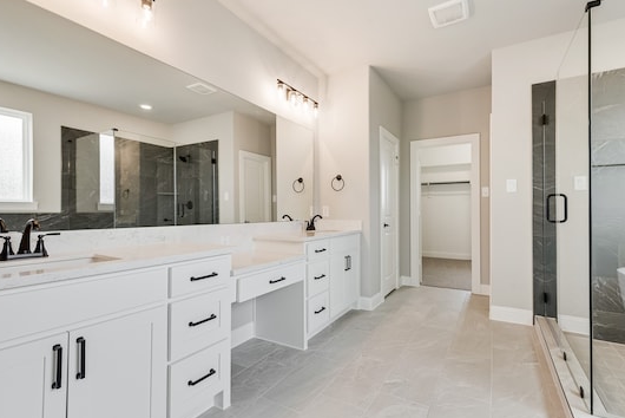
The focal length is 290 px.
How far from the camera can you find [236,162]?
8.07ft

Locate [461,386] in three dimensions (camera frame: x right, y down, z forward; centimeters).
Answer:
(93, 110, 180)

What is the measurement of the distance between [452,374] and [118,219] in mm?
2289

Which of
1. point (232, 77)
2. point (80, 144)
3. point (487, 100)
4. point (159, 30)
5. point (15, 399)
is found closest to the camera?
point (15, 399)

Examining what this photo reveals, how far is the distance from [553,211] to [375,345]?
6.57ft

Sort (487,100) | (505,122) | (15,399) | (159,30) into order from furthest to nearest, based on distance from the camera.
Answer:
(487,100), (505,122), (159,30), (15,399)

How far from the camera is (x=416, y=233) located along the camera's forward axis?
4.17 meters

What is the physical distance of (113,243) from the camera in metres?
1.68

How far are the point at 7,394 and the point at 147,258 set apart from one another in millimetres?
558

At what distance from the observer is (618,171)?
2300 millimetres

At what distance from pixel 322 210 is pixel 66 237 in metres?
2.37

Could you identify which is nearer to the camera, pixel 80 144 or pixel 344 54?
pixel 80 144

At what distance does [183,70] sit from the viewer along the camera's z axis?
2016mm

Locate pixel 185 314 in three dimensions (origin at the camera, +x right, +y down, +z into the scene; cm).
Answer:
(-61, 51, 145)

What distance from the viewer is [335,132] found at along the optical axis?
133 inches

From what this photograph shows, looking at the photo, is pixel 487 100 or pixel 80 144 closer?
pixel 80 144

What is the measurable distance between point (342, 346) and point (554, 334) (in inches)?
68.2

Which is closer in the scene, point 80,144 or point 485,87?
point 80,144

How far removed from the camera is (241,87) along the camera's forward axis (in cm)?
247

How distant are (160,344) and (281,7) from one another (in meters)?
2.46

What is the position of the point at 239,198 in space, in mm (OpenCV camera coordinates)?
(-604, -87, 2494)

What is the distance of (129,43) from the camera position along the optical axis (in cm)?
173

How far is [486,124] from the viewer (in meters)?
3.68
